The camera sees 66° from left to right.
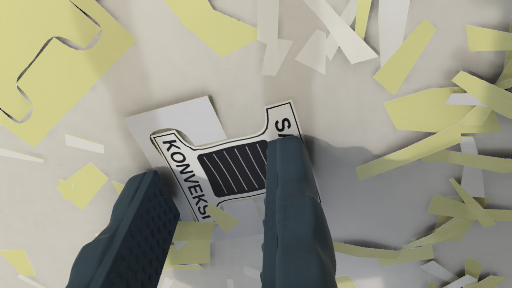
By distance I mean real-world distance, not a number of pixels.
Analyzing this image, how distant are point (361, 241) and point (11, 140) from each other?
0.449ft

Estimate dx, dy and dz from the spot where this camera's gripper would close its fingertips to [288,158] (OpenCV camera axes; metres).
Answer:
(0.003, -0.004, -0.019)

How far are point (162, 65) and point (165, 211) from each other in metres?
0.05

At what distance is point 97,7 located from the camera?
114 millimetres

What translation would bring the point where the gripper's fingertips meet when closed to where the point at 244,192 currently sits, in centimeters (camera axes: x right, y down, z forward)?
(-1.1, 1.0, 0.9)

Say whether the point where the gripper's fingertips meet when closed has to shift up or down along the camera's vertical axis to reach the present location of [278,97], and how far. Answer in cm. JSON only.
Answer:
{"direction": "up", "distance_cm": 2.3}

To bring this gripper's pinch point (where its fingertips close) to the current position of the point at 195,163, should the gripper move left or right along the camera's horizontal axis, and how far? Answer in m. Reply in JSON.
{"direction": "left", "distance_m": 0.028}

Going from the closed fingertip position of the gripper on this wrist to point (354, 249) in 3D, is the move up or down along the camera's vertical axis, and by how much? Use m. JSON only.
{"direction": "down", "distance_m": 0.033}

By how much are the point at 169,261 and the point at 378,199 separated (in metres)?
0.09

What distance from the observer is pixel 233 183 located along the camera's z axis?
143 mm

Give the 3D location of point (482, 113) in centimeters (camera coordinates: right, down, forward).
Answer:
(6.8, -0.9, 11.8)

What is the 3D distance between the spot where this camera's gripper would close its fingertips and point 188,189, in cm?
3.5

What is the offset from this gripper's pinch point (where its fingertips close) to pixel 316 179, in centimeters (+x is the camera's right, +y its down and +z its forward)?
(1.5, 0.5, 0.3)

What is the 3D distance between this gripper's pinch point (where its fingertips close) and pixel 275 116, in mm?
19

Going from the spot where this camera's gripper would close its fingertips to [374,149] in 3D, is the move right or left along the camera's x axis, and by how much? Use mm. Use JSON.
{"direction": "right", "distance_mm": 33}

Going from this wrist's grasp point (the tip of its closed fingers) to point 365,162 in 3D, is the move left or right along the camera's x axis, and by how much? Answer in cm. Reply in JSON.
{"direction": "right", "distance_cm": 3.1}

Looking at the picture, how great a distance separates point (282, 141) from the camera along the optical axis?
0.13 m

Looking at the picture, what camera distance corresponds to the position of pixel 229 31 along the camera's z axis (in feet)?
0.37

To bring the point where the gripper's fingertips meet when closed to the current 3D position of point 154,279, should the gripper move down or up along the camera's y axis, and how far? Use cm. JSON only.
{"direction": "down", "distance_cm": 3.3}

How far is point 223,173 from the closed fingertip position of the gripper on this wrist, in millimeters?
19
